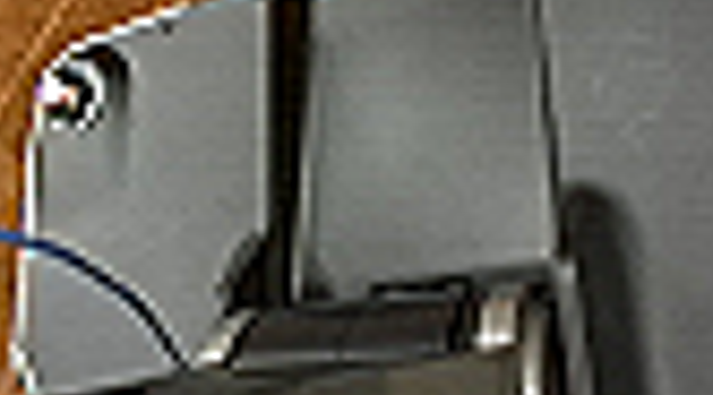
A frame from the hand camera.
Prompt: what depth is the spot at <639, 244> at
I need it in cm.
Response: 39.2 cm

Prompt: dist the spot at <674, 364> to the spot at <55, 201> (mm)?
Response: 457 mm

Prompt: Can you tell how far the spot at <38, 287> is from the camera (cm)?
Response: 61.0 cm

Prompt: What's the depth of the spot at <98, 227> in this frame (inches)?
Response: 23.2 in

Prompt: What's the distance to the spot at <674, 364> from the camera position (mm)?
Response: 375 mm

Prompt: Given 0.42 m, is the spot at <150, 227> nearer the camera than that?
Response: no

